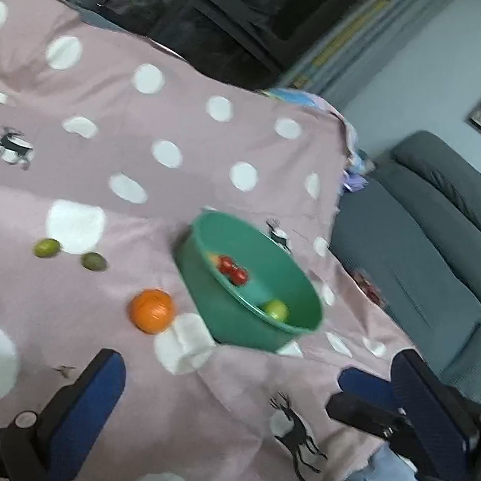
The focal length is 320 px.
Question: Before I do anything, I need to know how wide the orange is. Answer in metres. Tell me briefly.
Answer: 0.042 m or so.

Question: What depth does the camera see the green fruit @ column 49, row 246 at, in metres? Tell me briefly.
Answer: The green fruit @ column 49, row 246 sits about 0.262 m away.

